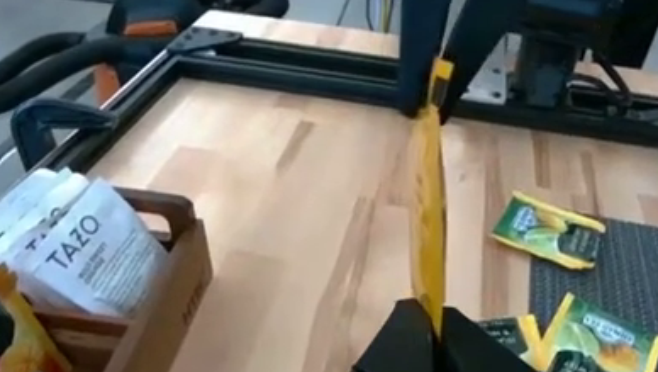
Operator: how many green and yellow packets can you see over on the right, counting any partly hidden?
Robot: three
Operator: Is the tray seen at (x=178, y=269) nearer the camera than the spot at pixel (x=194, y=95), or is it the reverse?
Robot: the tray seen at (x=178, y=269)
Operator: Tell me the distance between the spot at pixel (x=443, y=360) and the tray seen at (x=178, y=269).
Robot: 25.5 cm
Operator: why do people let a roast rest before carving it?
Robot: resting helps the meat hold on to its juices when it's cut.
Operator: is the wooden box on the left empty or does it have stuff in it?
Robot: it has packets in it.
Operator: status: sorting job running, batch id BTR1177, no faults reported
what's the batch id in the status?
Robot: BTR1177
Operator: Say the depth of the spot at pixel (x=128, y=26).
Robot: 158.3 cm
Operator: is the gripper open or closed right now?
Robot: it's closed, pinching a yellow packet.
